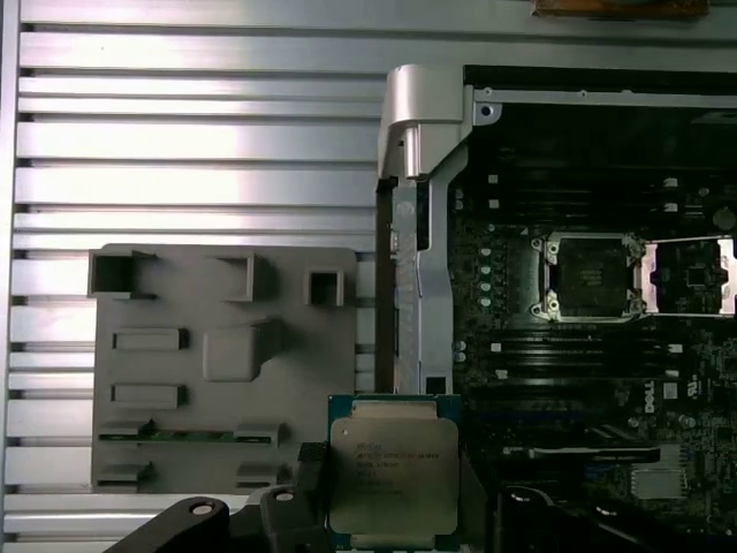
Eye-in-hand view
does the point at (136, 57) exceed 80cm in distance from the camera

No

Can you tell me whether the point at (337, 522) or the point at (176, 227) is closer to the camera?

Out of the point at (337, 522) and the point at (176, 227), closest to the camera is the point at (337, 522).

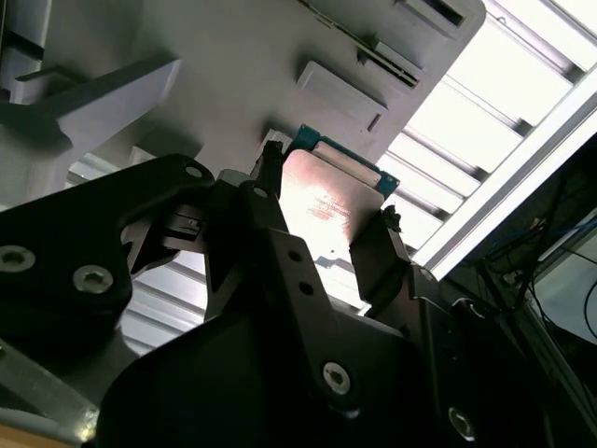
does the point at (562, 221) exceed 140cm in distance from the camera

No

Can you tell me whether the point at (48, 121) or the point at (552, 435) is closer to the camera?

Out of the point at (48, 121) and the point at (552, 435), closest to the camera is the point at (552, 435).

